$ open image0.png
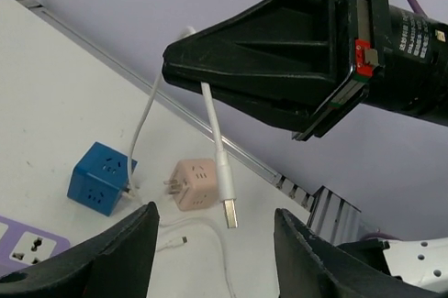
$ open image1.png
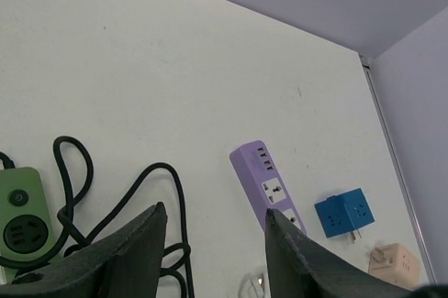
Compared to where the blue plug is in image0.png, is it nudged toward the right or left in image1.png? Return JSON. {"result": "right"}
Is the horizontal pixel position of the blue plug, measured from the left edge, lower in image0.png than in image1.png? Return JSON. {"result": "yes"}
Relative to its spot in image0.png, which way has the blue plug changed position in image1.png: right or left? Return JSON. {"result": "right"}
